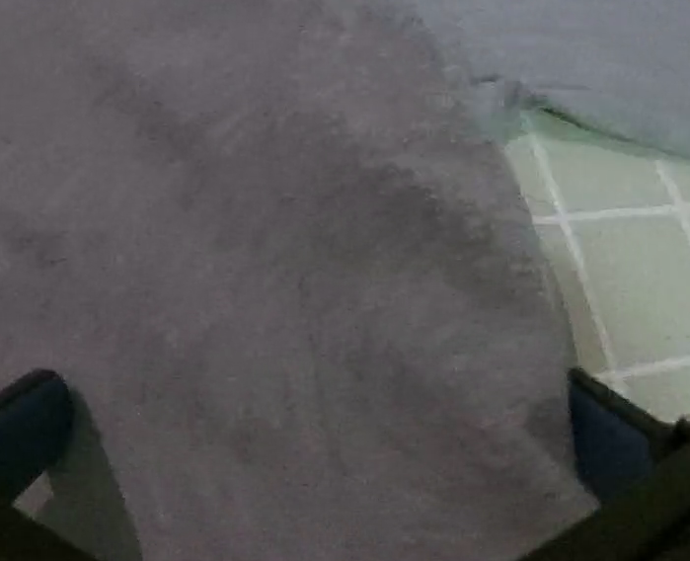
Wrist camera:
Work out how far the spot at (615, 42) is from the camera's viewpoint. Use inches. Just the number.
9.3
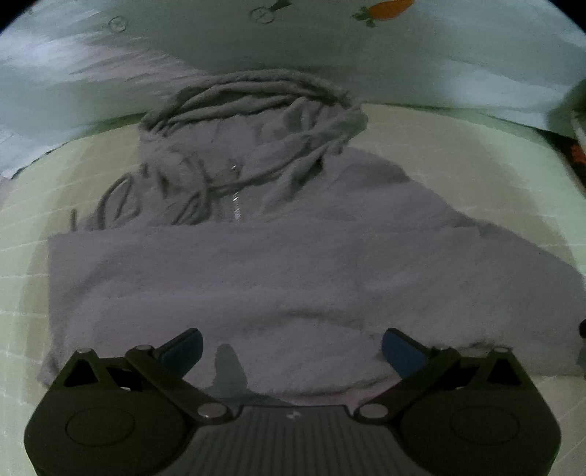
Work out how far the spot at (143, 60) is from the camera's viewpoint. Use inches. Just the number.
9.6
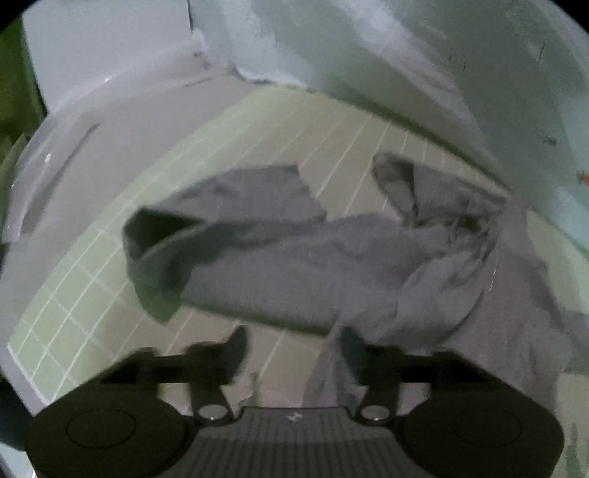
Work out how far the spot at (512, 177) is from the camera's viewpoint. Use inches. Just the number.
14.3
